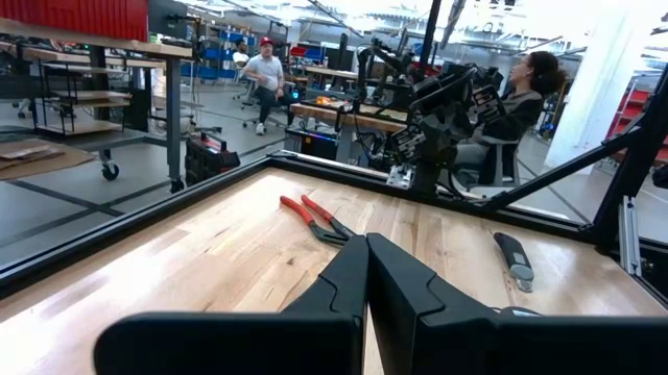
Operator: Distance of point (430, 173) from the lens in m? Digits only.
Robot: 0.75
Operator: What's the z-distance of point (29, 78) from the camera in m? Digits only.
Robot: 1.83
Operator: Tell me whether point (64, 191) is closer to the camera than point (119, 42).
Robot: no
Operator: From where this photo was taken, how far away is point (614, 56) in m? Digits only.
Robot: 4.11
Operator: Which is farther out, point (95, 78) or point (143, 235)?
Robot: point (95, 78)
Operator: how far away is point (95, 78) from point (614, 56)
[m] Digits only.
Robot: 5.42
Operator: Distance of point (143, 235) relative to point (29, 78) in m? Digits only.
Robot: 2.08
